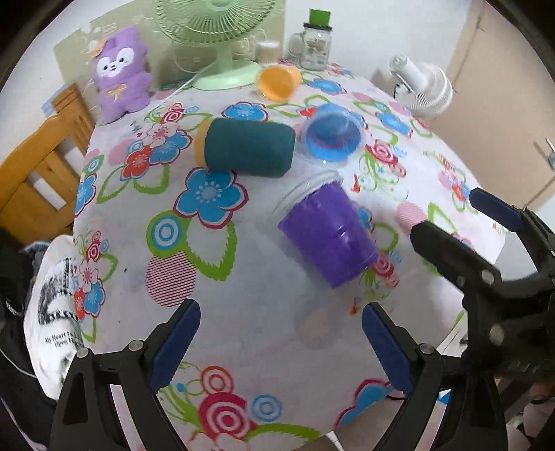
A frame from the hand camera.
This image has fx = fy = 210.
Question: From where this photo was taken, how far away is pixel [289, 124] in cm? Answer in a sentence.
Answer: The distance between the lens and pixel [289, 124] is 29.9 centimetres.

Question: Estimate the distance from the camera to pixel [326, 180]. I need it in cm. Answer in a sentence.
Answer: Relative to the camera, pixel [326, 180] sits at a depth of 15.7 centimetres.

Question: Measure the straight-line distance from pixel [321, 271] to pixel [203, 305]. I need it in cm. Answer in a sentence.
Answer: Pixel [203, 305] lies at a distance from pixel [321, 271] of about 11.1 centimetres.

Question: What's the depth of pixel [321, 271] in this frame in cm? Answer in a sentence.
Answer: In camera coordinates, pixel [321, 271] has a depth of 17.5 centimetres.

